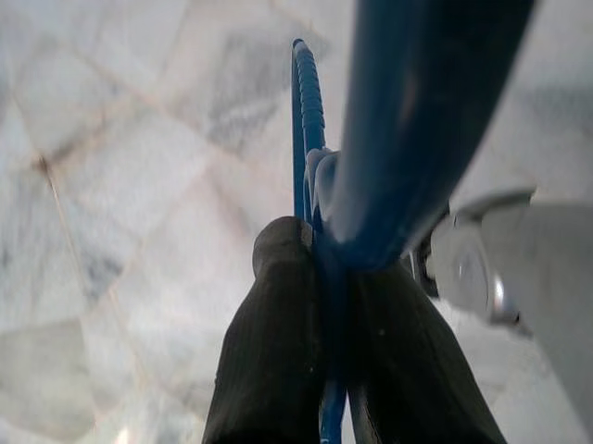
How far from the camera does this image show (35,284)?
2.480 feet

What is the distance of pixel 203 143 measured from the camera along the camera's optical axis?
2.185ft

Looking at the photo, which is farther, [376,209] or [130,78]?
[130,78]

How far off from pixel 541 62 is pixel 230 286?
1.994 feet

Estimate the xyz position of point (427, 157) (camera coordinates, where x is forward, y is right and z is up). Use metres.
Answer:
(0.062, 0.021, 0.010)

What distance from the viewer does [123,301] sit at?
723mm

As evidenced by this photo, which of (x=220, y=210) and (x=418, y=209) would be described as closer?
(x=418, y=209)

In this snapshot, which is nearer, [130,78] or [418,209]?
[418,209]

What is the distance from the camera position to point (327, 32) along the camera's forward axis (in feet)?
1.982

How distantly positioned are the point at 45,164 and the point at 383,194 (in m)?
0.830

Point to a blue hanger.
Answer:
(311, 101)

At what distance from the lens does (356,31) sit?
0.209 feet

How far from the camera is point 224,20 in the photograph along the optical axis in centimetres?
63.5

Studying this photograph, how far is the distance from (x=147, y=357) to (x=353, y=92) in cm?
77.7

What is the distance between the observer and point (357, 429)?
0.067m

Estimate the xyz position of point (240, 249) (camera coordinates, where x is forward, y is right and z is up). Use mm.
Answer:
(668, -104, -52)

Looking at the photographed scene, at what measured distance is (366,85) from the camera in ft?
0.206

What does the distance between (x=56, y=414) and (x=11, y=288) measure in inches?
11.08
